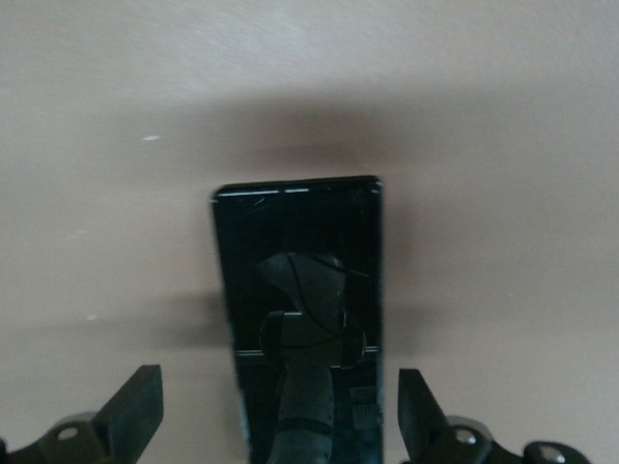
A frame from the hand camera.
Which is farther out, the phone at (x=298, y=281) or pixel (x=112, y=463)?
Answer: The phone at (x=298, y=281).
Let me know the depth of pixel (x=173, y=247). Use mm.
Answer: About 180 mm.
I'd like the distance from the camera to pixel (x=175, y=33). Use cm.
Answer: About 15.1 cm.
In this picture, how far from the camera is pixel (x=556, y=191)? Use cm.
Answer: About 17.1 cm.
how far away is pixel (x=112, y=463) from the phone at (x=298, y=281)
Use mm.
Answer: About 98 mm.
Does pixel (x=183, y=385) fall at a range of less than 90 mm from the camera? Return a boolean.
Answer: False
